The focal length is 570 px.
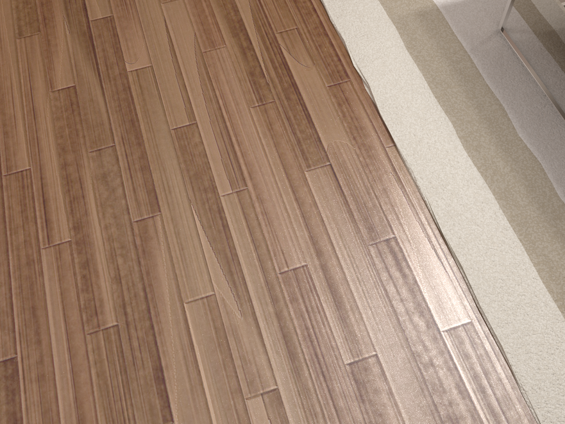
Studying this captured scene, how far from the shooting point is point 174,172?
1.70 metres

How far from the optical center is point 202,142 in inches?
68.9

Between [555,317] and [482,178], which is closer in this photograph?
[555,317]

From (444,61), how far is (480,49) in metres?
0.14

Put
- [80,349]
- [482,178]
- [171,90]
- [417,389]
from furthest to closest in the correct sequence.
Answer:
[171,90]
[482,178]
[80,349]
[417,389]

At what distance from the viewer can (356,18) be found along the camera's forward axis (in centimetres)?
196

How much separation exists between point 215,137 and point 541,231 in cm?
98

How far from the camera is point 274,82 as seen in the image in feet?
6.09

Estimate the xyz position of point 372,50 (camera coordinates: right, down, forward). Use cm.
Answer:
(30, -54, 189)

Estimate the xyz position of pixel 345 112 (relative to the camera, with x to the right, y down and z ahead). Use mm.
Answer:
(197, -311, 1778)

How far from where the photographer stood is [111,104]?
1.84 metres

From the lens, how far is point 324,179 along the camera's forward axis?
5.45ft

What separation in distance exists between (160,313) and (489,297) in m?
0.85

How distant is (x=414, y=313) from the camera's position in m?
1.45

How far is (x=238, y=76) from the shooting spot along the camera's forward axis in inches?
73.9

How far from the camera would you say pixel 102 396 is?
1391mm

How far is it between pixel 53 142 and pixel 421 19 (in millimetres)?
1280

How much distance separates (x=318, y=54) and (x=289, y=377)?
1.07 meters

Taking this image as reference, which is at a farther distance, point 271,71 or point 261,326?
point 271,71

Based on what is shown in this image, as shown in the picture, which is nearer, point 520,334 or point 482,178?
point 520,334

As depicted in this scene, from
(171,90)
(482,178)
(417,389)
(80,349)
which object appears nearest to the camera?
(417,389)

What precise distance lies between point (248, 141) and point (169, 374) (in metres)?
0.72

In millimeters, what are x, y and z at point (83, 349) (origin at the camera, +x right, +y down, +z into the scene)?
(-502, 349, 1452)
